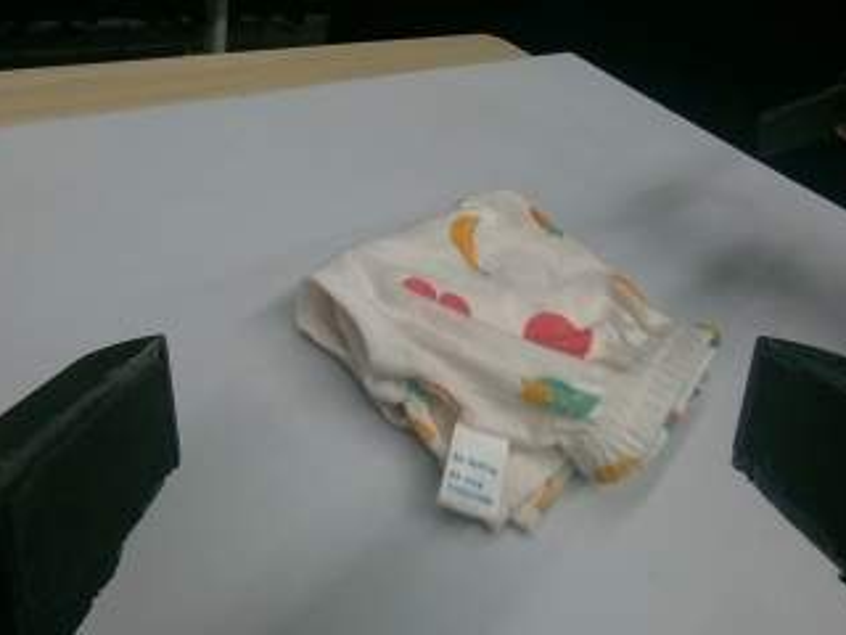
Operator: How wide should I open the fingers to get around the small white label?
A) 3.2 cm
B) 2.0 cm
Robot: B)
